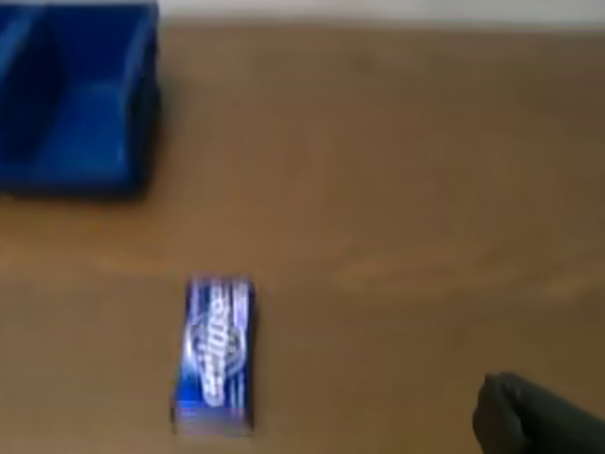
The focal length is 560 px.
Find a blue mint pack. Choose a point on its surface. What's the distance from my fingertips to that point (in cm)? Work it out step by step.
Where the fingertips would meet: pixel (221, 372), depth ≈ 9.9 cm
Blue mint pack: pixel (217, 339), depth ≈ 27.4 cm
Forward = object depth − fingertip depth = 27.4 − 9.9 = 17.5 cm
Right of the fingertips ≈ -0.2 cm
Down from the fingertips ≈ 3.8 cm
Straight-line distance = √(forward² + right² + down²) = √(17.5² + (-0.2)² + 3.8²) = 17.9 cm
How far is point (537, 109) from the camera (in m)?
0.467
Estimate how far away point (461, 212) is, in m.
0.380
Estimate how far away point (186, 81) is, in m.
0.503
